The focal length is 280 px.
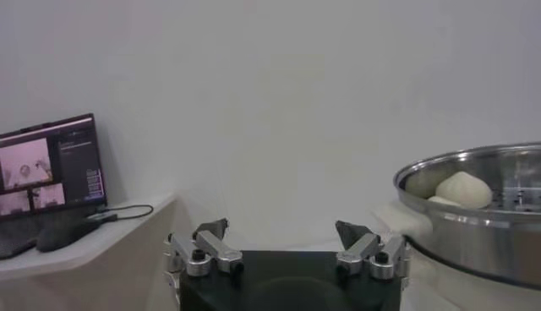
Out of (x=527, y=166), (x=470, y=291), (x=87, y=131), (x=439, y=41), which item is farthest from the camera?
(x=87, y=131)

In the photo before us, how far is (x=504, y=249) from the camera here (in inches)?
10.25

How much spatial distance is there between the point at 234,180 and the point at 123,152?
1.028ft

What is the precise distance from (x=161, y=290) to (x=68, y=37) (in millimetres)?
738

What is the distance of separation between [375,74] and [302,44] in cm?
19.0

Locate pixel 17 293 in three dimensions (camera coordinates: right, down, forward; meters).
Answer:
(-0.795, 0.428, 0.863)

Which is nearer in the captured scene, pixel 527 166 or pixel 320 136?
pixel 527 166

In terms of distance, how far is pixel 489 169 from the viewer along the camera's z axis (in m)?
0.462

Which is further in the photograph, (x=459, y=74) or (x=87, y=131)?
(x=87, y=131)

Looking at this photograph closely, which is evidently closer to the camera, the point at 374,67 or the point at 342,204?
the point at 374,67

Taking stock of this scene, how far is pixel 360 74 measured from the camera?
0.663 metres

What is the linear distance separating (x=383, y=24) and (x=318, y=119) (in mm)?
262

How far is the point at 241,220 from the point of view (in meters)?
0.742

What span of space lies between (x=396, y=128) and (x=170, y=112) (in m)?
0.572

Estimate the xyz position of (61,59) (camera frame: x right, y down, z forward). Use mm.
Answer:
(-563, -259, 736)

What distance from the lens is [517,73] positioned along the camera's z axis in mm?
610

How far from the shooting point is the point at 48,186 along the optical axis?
0.728 meters

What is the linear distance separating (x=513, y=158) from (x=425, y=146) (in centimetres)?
22.5

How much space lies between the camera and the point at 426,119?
0.659 meters

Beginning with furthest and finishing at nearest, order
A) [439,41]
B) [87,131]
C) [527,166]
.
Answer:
[87,131], [439,41], [527,166]

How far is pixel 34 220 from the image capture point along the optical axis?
692 mm

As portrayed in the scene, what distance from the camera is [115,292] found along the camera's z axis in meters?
0.820

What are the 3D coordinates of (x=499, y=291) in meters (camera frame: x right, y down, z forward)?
(0.227, 0.135, 0.275)
